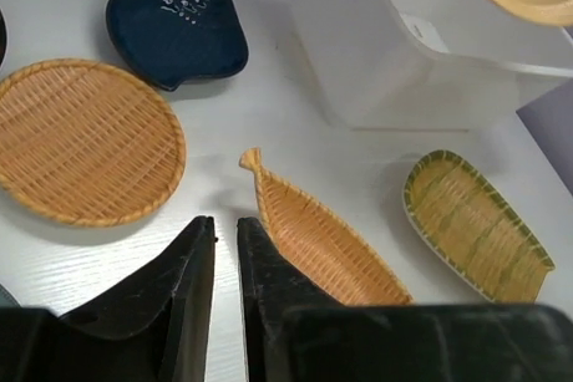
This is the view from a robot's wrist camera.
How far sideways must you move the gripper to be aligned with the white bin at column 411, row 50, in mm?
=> My estimate is 167mm right.
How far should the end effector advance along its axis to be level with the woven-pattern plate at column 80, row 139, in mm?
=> About 216mm.
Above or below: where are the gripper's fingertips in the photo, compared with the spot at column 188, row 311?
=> In the photo, the gripper's fingertips are above the spot at column 188, row 311.
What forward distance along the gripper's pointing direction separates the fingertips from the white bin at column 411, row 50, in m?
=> About 0.298m, forward only.
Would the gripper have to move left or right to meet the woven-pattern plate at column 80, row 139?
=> The answer is left.
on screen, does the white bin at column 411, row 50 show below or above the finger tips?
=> The white bin at column 411, row 50 appears above the finger tips in the image.
